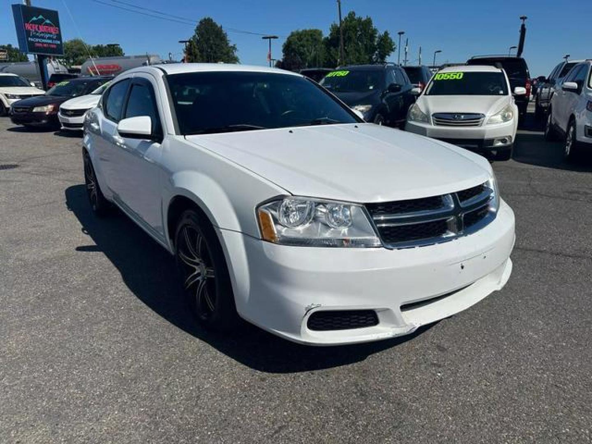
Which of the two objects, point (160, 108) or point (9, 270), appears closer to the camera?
point (160, 108)

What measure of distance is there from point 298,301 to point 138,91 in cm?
265

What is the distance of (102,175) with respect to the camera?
4.71m

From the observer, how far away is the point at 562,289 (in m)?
3.49

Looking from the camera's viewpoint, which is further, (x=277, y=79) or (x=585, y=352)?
(x=277, y=79)

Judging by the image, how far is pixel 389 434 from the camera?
210 centimetres

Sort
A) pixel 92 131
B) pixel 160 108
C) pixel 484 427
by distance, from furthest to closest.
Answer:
1. pixel 92 131
2. pixel 160 108
3. pixel 484 427

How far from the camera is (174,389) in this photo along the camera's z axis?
2408 millimetres

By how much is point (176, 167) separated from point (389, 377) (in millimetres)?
1767

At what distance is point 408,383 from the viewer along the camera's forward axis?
2457 mm

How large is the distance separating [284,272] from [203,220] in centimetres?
71

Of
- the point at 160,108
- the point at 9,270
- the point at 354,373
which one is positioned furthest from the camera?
the point at 9,270

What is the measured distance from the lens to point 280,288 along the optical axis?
7.24 ft

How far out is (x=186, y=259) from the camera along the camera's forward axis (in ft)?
9.83

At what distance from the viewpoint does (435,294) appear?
7.70 ft

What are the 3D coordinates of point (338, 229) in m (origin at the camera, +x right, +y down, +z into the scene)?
(0.20, 0.03, 2.22)

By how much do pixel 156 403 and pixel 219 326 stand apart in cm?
55

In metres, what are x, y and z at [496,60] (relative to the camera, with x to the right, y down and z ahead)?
(6.60, -5.33, 15.42)

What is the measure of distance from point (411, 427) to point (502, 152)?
22.5 ft

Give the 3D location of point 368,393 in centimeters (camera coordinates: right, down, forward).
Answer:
(37, 87, 239)

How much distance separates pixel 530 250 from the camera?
4270 mm

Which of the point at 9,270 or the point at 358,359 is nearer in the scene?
the point at 358,359

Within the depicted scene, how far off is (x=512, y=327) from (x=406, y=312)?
3.46 feet
